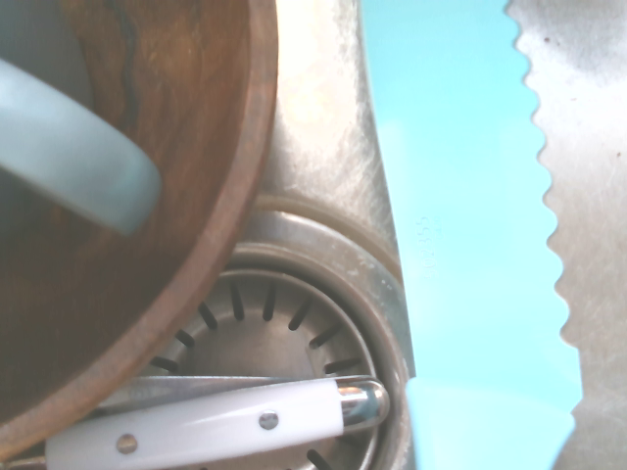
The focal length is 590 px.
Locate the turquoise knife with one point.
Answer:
[461,246]

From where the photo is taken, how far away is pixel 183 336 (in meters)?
0.180

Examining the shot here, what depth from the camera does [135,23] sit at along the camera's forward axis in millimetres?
167

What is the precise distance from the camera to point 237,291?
0.591 ft

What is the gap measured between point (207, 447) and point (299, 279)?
0.174ft

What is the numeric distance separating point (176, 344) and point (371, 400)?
0.201ft

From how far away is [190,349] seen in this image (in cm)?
18.0

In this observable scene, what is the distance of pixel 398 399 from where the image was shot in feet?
0.567

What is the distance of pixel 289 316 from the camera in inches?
7.17

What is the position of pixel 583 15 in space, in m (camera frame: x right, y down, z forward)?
(0.085, -0.068, 0.190)

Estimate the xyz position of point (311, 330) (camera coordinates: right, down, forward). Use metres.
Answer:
(-0.001, 0.031, 0.182)

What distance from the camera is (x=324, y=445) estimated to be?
0.175m

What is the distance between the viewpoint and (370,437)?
17.2cm

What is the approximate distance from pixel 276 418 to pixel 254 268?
0.044 m
